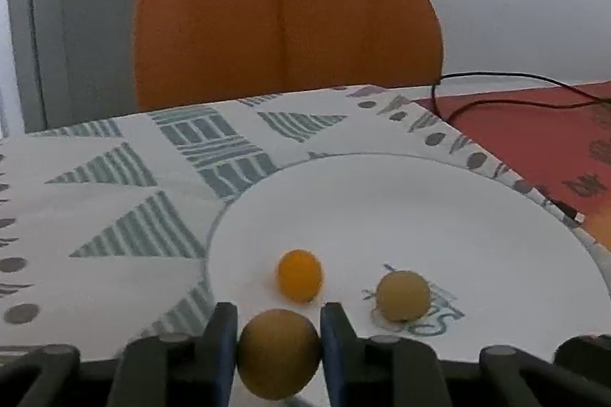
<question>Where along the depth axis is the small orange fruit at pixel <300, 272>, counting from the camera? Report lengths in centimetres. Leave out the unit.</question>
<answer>26.7</answer>
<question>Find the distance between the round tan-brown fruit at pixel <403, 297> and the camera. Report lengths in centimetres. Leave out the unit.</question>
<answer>25.4</answer>
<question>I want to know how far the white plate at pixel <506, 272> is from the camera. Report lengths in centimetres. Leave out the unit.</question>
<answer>29.0</answer>
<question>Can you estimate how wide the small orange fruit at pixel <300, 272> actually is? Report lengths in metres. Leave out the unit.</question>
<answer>0.023</answer>
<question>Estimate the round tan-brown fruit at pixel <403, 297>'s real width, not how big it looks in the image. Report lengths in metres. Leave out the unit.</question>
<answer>0.028</answer>
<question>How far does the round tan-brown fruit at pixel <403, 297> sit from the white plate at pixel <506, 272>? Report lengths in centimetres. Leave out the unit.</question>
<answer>8.0</answer>
